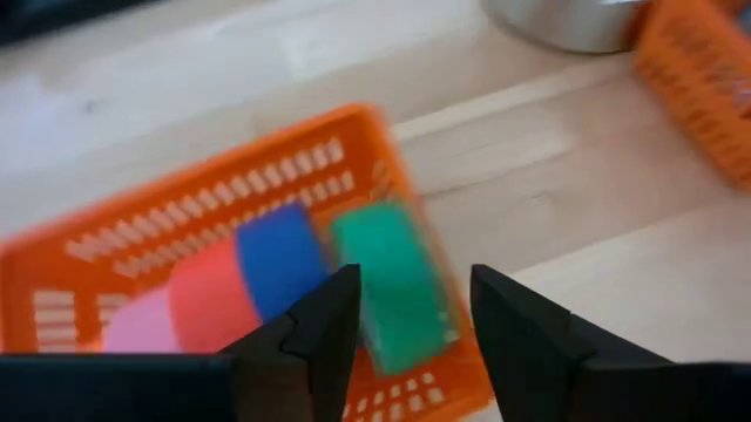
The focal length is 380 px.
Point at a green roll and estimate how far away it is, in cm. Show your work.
Location: (388, 251)
Opposite edges: (367, 206), (421, 362)
Span in the image = sqrt((421 - 367)^2 + (362 - 206)^2) = 165 px
Physical span ≈ 5.5 cm
Depth = focal length * physical span / span in the image = 380 * 5.5 / 165 = 12.7 cm
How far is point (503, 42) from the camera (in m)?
0.220
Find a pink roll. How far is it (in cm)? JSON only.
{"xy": [129, 335], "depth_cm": 11.7}
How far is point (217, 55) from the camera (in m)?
0.234
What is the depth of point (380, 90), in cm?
21.7
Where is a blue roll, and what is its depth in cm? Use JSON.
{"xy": [281, 251], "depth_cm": 12.3}
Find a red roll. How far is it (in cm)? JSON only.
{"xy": [211, 300], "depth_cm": 11.6}
